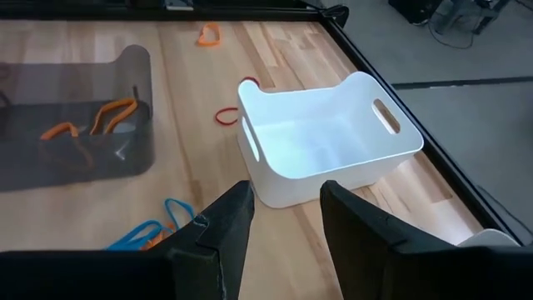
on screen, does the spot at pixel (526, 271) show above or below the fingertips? Below
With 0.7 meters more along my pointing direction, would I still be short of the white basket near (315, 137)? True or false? False
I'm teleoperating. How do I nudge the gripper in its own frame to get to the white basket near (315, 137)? 0.058 meters right, 0.065 meters down and 0.274 meters forward
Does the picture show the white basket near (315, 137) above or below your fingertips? Above
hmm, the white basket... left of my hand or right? right
